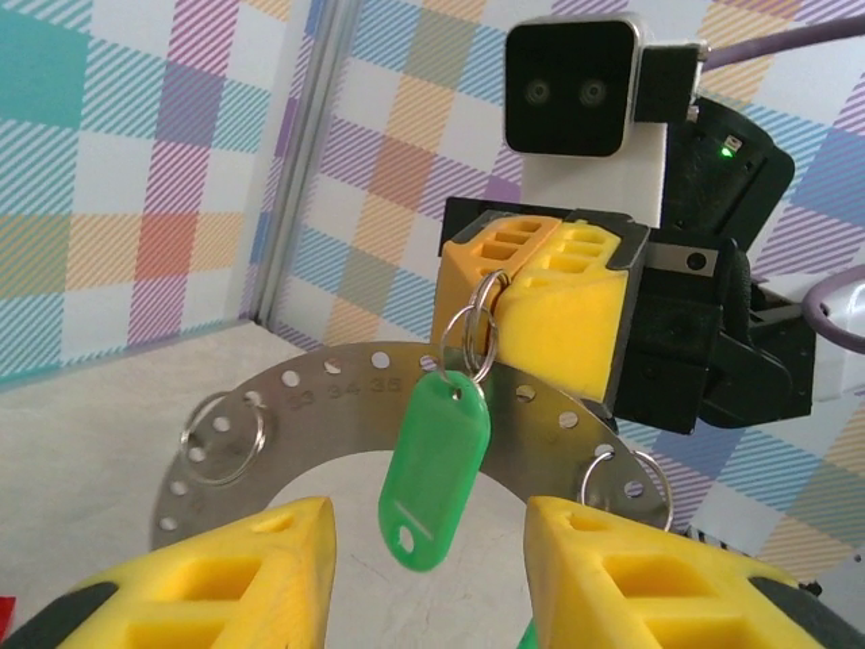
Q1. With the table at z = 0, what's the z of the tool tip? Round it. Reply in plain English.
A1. The fingertips are 30 centimetres off the table.

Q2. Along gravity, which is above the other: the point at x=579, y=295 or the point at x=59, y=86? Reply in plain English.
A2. The one that's higher is the point at x=579, y=295.

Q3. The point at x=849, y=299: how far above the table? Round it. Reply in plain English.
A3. Relative to the table, the height of the point at x=849, y=299 is 36 centimetres.

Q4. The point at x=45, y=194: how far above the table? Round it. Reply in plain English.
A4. Relative to the table, the height of the point at x=45, y=194 is 19 centimetres.

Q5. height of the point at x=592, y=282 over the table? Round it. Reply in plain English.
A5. Measured up from the table, the point at x=592, y=282 is at 34 centimetres.

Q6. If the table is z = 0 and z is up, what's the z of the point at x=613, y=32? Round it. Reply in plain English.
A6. Relative to the table, the height of the point at x=613, y=32 is 41 centimetres.

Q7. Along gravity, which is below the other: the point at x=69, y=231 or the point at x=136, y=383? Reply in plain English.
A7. Of the point at x=69, y=231 and the point at x=136, y=383, the point at x=136, y=383 is lower.

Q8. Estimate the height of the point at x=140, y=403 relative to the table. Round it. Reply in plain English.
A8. The point at x=140, y=403 is 0 centimetres above the table.

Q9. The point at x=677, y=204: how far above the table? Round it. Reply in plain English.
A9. Relative to the table, the height of the point at x=677, y=204 is 37 centimetres.

